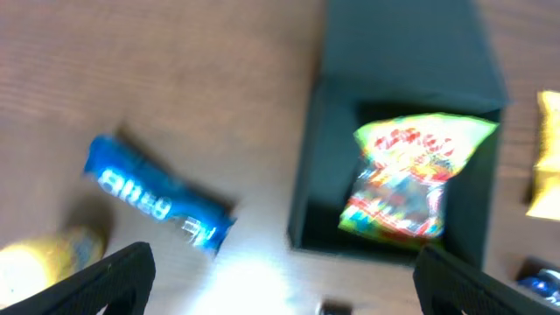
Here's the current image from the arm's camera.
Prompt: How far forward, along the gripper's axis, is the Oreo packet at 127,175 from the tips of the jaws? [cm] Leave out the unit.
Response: 19.4

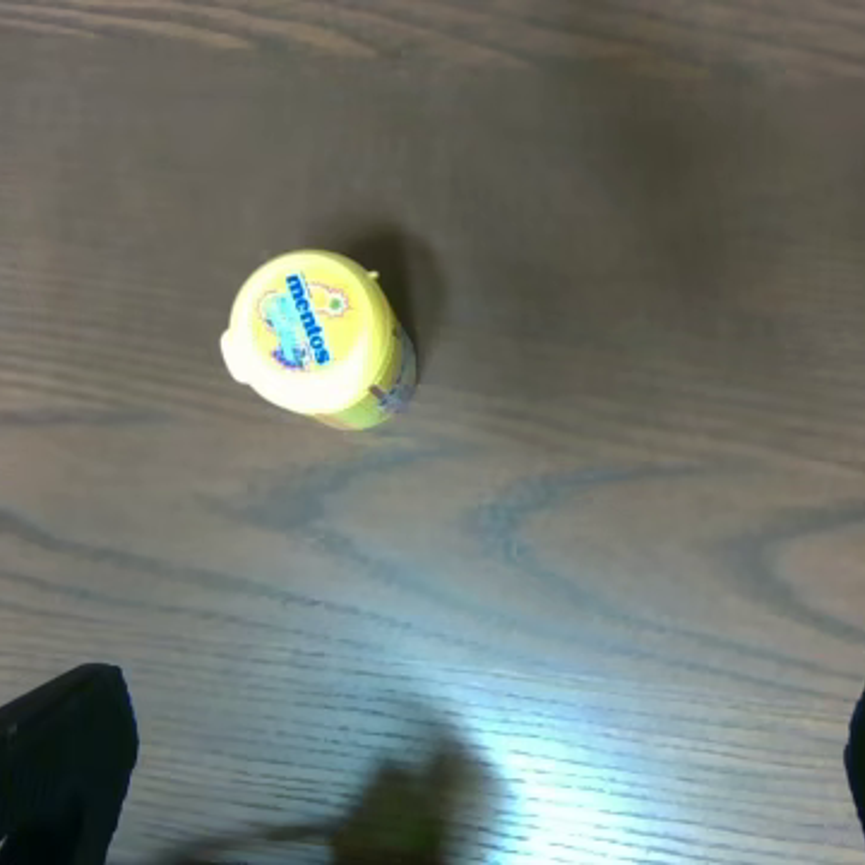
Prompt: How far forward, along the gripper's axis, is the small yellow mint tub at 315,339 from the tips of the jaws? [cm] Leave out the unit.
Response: 17.8

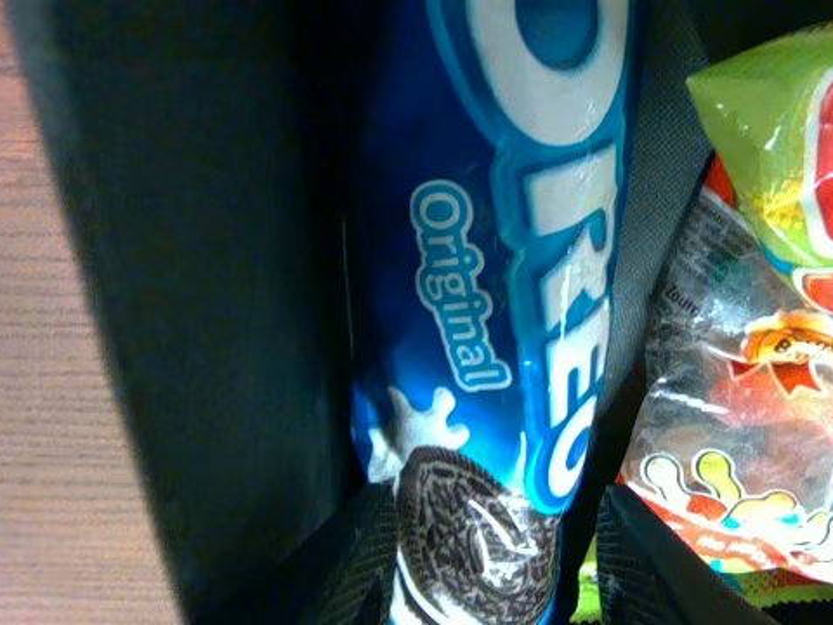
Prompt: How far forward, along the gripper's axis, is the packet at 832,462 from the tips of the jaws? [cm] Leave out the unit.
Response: 1.5

